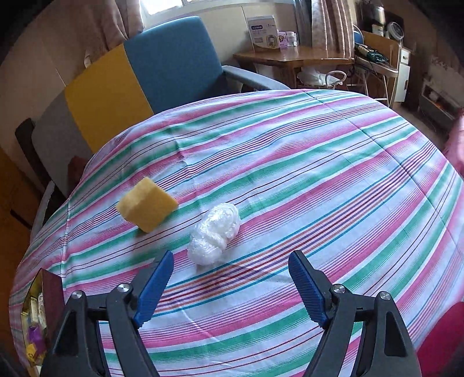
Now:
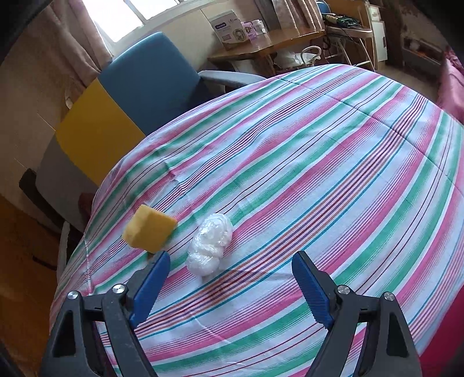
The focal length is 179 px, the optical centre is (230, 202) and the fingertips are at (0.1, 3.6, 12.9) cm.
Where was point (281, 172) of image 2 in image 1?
[295, 179]
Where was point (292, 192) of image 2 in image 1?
[304, 199]
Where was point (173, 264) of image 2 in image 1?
[168, 248]
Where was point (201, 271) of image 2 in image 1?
[203, 260]
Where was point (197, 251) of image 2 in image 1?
[203, 237]
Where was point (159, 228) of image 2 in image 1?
[160, 206]
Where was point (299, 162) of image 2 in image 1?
[314, 173]
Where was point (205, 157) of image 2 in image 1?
[219, 146]
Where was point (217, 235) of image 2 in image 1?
[226, 225]
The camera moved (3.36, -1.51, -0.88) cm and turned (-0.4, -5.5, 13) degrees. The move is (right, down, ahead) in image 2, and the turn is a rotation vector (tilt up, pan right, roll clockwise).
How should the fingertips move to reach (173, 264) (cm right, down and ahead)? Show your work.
In image 1: (168, 248)
Lens distortion: small
With the camera's turn undone = (168, 248) rotated by (0.4, 5.5, -13) degrees = (198, 256)
Disparity in x = 198 − 173 = 25 px
Pixels from centre = 198 − 230 = -32 px
Depth = (focal length × move right − pixels from centre × move ahead) ÷ disparity = (179 × 3.36 − (-32) × (-0.88)) ÷ 25 = (601.44 − 28.16) ÷ 25 = 573.28 ÷ 25 = 22.9 cm
Right of the camera ≈ -7.9 cm
Down from the camera ≈ 8.6 cm
From the fingertips = (right, down, depth) − fingertips = (-7.9, 8.6, 22.9) − (0.1, 3.6, 12.9) = (-8.0, 5.0, 10.0) cm
If I closed now, would that point be between the fingertips? no
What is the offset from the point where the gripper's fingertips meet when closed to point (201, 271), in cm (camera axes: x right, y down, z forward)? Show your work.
In image 1: (203, 260)
Lens distortion: small
With the camera's turn undone = (203, 260) rotated by (0.4, 5.5, -13) degrees = (234, 261)
Disparity in x = 234 − 201 = 33 px
Pixels from centre = 234 − 230 = 4 px
Depth = (focal length × move right − pixels from centre × move ahead) ÷ disparity = (179 × 3.36 − 4 × (-0.88)) ÷ 33 = (601.44 − (-3.52)) ÷ 33 = 604.96 ÷ 33 = 18.3 cm
Right of the camera ≈ -3.1 cm
Down from the camera ≈ 7.5 cm
From the fingertips = (right, down, depth) − fingertips = (-3.1, 7.5, 18.3) − (0.1, 3.6, 12.9) = (-3.2, 3.9, 5.4) cm
If I closed now, would that point be between the fingertips? no
